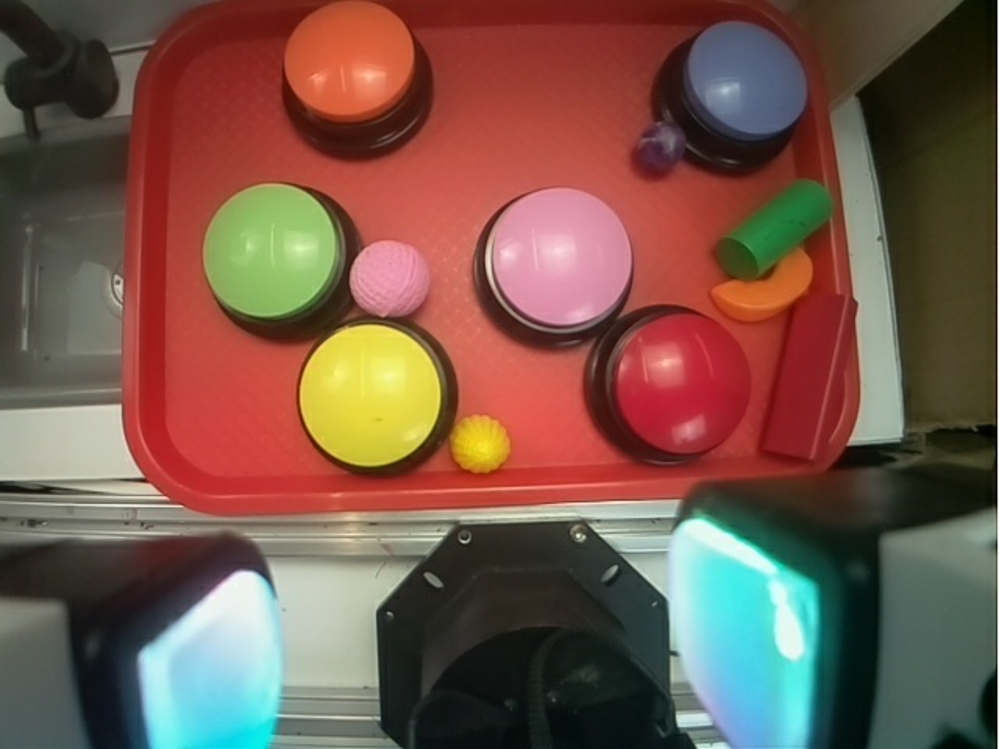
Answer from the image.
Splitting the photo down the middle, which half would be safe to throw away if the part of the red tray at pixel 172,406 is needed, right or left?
Right.
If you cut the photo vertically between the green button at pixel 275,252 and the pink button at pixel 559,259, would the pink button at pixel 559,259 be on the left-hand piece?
No.
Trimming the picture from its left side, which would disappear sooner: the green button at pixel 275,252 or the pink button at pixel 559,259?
The green button.
